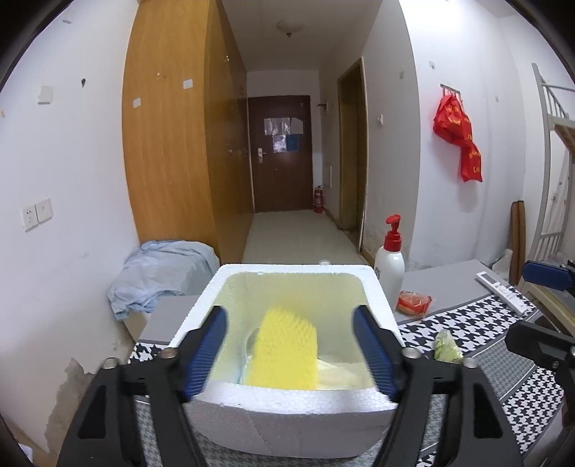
1. How far is the foam box at (287, 413) from where the picture was taken? Reply in plain English.
The foam box at (287, 413) sits about 0.10m away.
2. What's the depth of the door at (280, 154) in this frame? Reply in plain English.
Somewhere near 3.47m.
3. Camera-to-point (291, 152) range? Reply in plain English.
Maybe 3.47m.
4. How far is point (243, 319) from me, looking through this camera? Reply in plain English.
0.27m from the camera.
5. If you stretched a string from the door at (280, 154) straight to the foam box at (287, 413), how long would it be? Reply in plain English.
roughly 3.77m
6. distance from point (325, 114) to point (291, 152)? Reply in plain English.
Somewhere around 0.89m.
7. Along the viewing direction, how far away is point (181, 246)? Reply in plain English.
Maybe 1.24m.
8. Is point (407, 93) out past 0.7m from the camera?
Yes.
